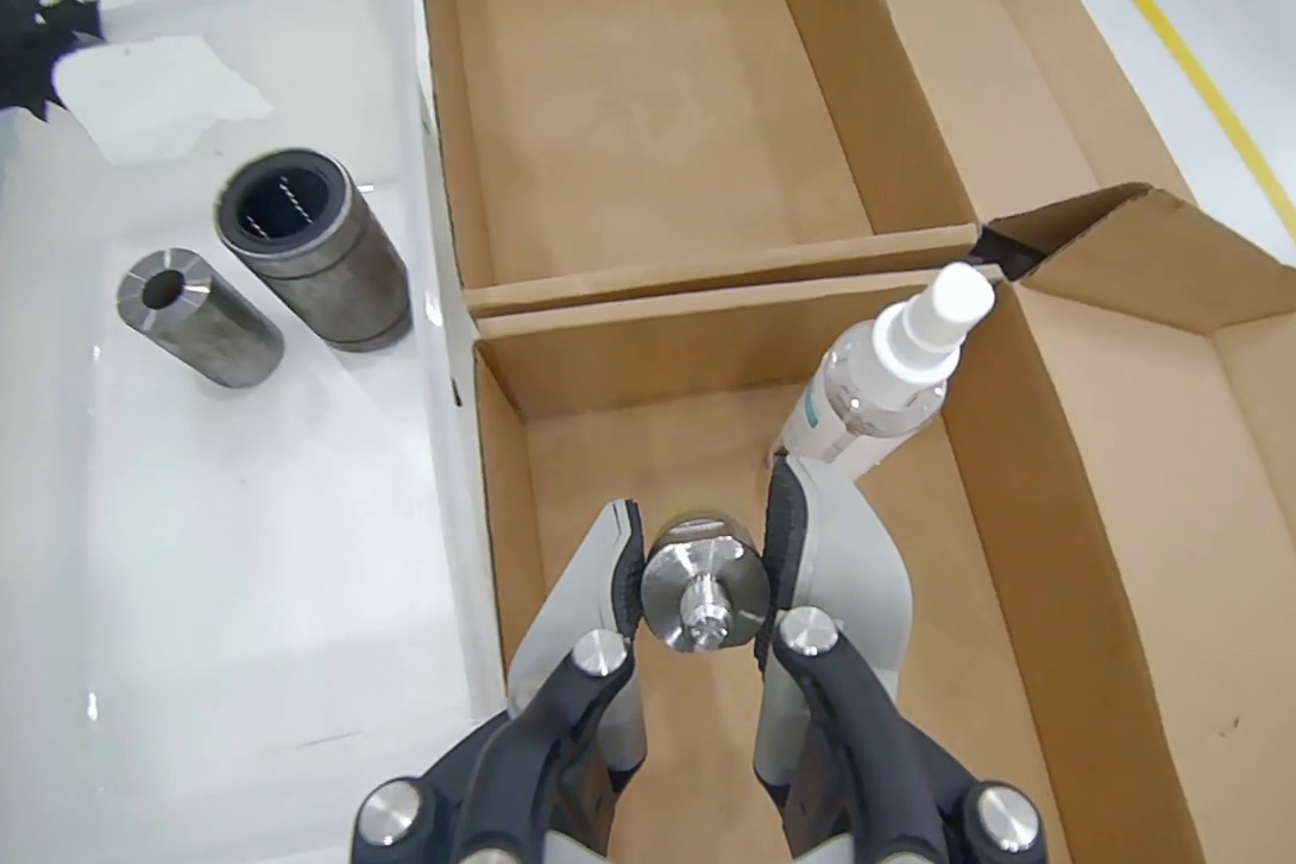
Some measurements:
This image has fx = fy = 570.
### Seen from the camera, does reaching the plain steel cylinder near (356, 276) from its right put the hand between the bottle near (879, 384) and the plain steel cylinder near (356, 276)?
Yes.

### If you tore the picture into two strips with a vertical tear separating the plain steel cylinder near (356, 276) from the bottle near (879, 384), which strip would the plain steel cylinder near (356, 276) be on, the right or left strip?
Left.

